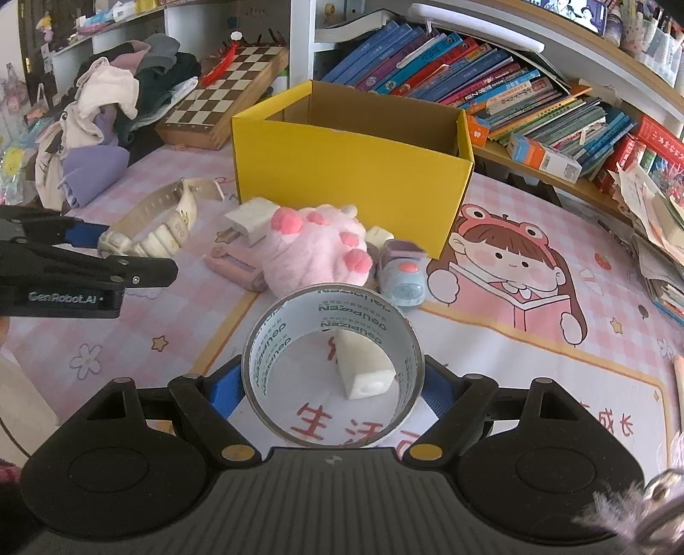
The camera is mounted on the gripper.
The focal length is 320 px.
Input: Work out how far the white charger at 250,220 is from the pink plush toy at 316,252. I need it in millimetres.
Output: Approximately 118 millimetres.
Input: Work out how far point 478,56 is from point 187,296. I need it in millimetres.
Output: Approximately 594 millimetres.
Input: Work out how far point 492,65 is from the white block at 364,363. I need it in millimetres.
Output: Approximately 561 millimetres.
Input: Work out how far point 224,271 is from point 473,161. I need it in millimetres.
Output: Approximately 245 millimetres.
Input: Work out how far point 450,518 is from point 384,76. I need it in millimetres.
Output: Approximately 651 millimetres.
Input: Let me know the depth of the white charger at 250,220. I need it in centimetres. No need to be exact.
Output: Looks like 31 centimetres.
